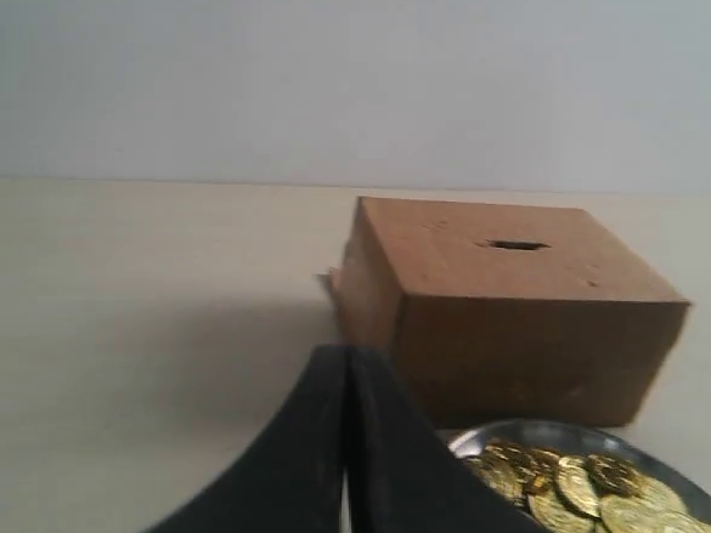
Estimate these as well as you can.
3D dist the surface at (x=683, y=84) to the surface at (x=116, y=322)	74.2 cm.
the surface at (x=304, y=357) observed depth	43.7 cm.
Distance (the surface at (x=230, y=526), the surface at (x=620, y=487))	36.8 cm.
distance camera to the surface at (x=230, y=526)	6.2 cm.
